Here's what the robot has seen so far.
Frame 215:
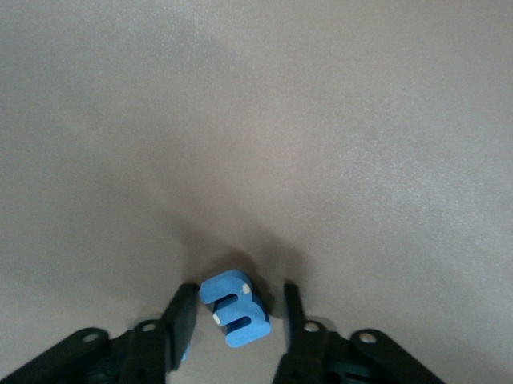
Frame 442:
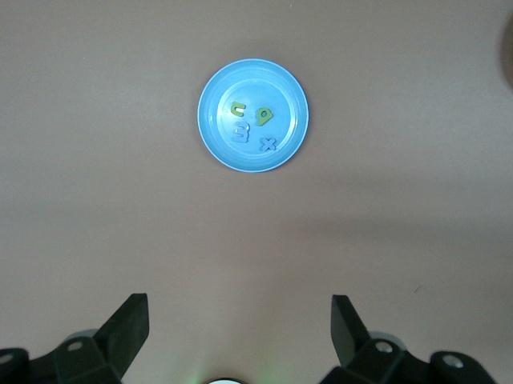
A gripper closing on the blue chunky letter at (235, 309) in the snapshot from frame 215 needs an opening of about 2.4 cm.
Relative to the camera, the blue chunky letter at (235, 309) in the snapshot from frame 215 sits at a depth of 14.2 cm.
